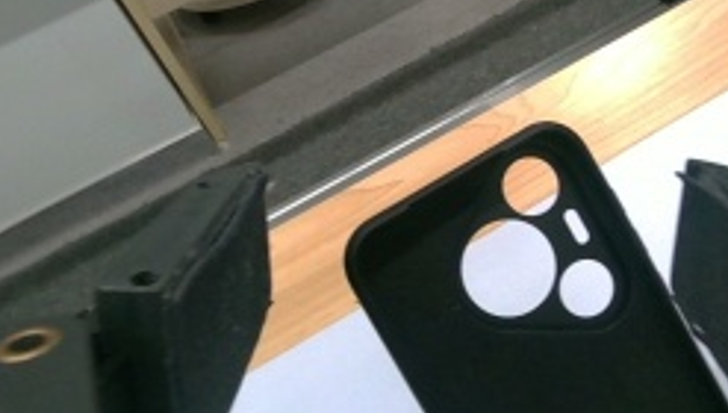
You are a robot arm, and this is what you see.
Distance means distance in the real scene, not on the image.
spatial distance the spot at pixel <608, 328> to the spot at pixel <240, 25> ... 6 ft
more distant: the spot at pixel <45, 243> or the spot at pixel <608, 328> ... the spot at pixel <45, 243>
the spot at pixel <240, 25> z distance from camera ... 6 ft
which farther the spot at pixel <540, 246> vs the spot at pixel <372, 51> ... the spot at pixel <372, 51>
measured depth of the spot at pixel <63, 137> ... 4 ft
true distance the spot at pixel <63, 137> to the spot at pixel <540, 246> ... 4 ft
3D dist the spot at pixel <555, 78> to the spot at pixel <372, 51> ... 4 ft
